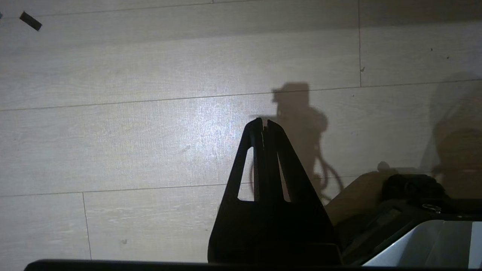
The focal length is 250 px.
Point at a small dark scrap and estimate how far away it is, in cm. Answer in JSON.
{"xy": [30, 20], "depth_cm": 53.4}
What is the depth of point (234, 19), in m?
0.527
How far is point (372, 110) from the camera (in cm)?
54.2
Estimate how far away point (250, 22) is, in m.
0.527
